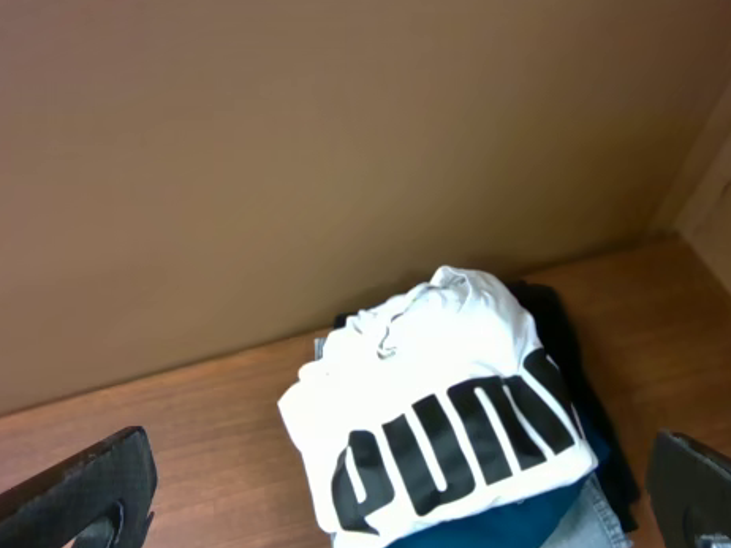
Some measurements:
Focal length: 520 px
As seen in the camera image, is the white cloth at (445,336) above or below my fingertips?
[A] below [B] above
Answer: [B]
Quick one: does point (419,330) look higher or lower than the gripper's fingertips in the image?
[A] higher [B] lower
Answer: [A]
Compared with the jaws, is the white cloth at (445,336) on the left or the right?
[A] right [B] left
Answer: [A]
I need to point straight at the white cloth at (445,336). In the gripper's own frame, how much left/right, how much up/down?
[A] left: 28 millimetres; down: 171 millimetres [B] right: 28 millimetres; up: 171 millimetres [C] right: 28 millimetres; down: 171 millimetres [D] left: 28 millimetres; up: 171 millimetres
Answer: [C]
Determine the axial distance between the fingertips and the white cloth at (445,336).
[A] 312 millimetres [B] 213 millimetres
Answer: [A]
